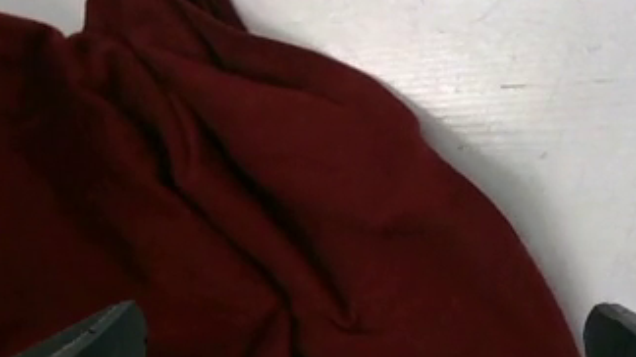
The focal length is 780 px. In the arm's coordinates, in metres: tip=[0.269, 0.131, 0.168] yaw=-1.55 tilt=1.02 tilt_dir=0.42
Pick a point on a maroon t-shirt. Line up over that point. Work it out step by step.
Maroon t-shirt: at (279, 299)
Going straight down, the gripper lands at: (595, 287)
Gap right in the image ≈ -0.133 m
Gap up in the image ≈ -0.008 m
Image right, in the arm's axes = (cos(yaw), sin(yaw)) = (cos(-1.55), sin(-1.55)) = (0.021, -1.000)
Image up, in the arm's axes = (-sin(yaw), cos(yaw)) = (1.000, 0.021)
Move = gap right · image right + gap up · image up = -0.133 · (0.021, -1.000) + (-0.008) · (1.000, 0.021) = (-0.011, 0.133) m
Target = tip + move = (0.269, 0.131) + (-0.011, 0.133) = (0.258, 0.264) m
Length of the move = √((-0.011)² + 0.133²) = 0.133 m
Lined up before moving (within 0.02 m)? 0.133 ≥ 0.02, so no
